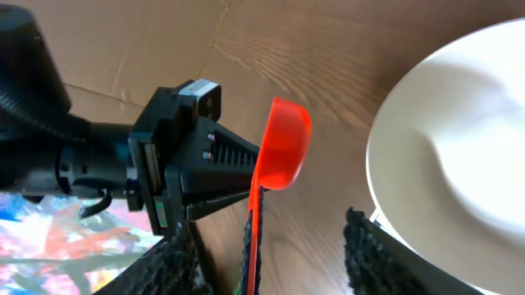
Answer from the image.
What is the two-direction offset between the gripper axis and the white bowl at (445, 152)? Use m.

Right 0.164 metres, then down 0.031 metres.

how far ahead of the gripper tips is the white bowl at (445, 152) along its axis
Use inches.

About 5.5 inches.

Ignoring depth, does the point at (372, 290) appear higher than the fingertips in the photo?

No.

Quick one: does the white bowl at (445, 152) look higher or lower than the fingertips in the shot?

Higher.

